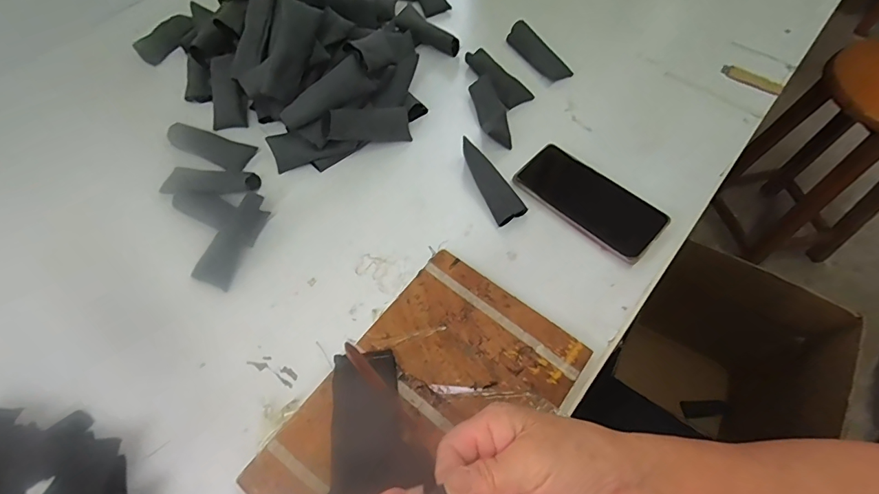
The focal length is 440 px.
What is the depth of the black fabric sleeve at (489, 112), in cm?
54.7
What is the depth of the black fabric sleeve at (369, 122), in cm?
51.9
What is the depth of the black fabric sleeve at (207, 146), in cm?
53.7
